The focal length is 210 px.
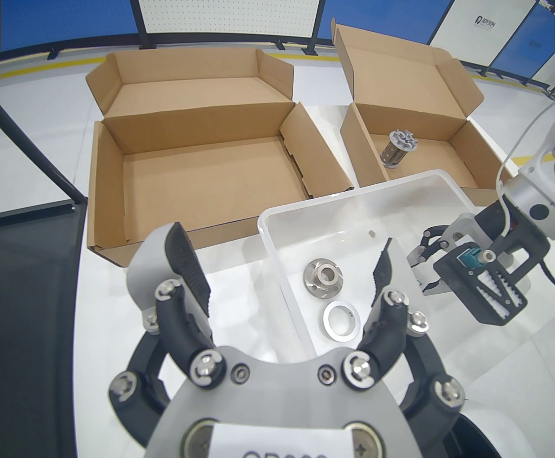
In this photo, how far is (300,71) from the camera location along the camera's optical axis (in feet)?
4.905

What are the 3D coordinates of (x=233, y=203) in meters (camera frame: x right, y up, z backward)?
(-0.066, 0.046, -0.342)

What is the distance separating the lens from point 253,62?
0.466 meters

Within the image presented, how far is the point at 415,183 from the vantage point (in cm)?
30.2

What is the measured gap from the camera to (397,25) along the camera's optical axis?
1630 mm

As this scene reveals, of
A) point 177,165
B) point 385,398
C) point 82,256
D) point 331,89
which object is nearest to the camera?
point 385,398

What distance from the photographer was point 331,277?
29.4cm

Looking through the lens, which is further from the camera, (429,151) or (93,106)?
(93,106)

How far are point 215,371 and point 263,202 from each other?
304mm

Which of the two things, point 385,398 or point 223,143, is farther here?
point 223,143

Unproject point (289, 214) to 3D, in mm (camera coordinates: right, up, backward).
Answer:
(20, 20, -246)

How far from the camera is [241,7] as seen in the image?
1368mm

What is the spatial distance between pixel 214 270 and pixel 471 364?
38.8 centimetres

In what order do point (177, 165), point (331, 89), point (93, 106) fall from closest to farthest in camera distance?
point (177, 165)
point (93, 106)
point (331, 89)

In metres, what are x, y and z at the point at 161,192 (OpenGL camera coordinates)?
(-0.181, 0.062, -0.332)

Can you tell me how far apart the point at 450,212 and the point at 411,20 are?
2404 mm

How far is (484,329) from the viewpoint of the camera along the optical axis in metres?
0.294

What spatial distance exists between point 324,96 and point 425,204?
1.366m

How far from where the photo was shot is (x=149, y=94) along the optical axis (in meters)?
0.387

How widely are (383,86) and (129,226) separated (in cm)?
56.1

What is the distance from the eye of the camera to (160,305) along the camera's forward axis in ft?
0.254

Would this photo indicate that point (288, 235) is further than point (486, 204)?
No

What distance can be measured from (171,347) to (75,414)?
268 millimetres
